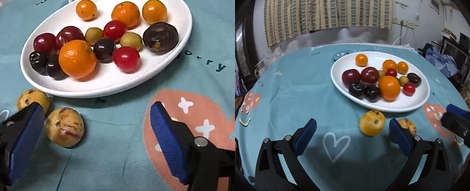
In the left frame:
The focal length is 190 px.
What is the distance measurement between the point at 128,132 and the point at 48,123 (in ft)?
0.26

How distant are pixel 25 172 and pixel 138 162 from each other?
0.12m

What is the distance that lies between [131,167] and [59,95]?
0.10 m

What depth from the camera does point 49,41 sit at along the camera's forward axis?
0.812 feet

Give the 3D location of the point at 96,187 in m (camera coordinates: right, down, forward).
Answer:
(-0.016, 0.083, 0.151)

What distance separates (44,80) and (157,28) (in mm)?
158

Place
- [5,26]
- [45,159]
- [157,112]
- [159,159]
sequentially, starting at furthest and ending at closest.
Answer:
[5,26]
[45,159]
[159,159]
[157,112]

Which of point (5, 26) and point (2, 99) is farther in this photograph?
point (5, 26)

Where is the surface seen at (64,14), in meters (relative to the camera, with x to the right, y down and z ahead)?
(-0.101, -0.151, 0.321)

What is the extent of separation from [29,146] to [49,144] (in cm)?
10.7

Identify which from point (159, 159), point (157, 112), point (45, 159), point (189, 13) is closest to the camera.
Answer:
point (157, 112)

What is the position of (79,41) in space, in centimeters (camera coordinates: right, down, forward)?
(-4.5, -6.2, 20.7)

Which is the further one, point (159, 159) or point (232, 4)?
point (232, 4)

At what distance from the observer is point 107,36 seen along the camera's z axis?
0.817ft

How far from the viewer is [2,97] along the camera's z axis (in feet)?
0.83

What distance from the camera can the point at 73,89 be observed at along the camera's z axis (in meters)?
0.22

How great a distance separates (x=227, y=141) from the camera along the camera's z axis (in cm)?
14.1

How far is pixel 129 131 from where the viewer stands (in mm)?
178

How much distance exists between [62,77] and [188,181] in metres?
0.21

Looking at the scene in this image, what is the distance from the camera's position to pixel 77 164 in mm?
168

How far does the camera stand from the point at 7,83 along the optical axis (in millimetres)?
272

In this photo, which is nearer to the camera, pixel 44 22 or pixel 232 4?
pixel 232 4

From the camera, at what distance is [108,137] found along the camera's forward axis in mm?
180
